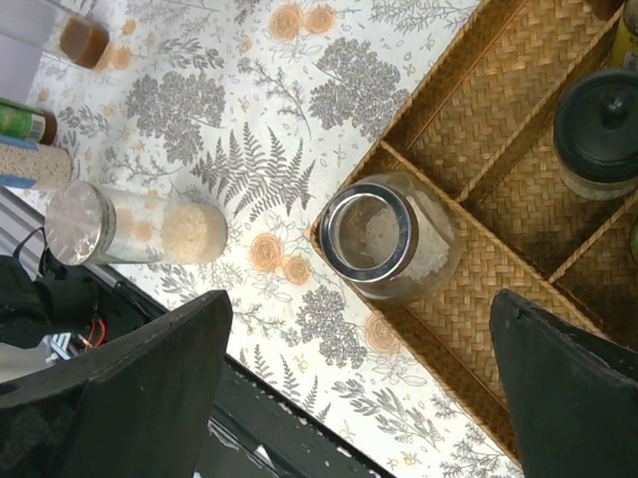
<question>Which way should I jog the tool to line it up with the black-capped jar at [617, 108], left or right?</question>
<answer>Right, as far as I can tell.</answer>
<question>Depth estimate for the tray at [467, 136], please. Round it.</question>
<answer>It's roughly 41 cm from the lens.</answer>
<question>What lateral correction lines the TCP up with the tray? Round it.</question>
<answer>My estimate is 9 cm right.</answer>
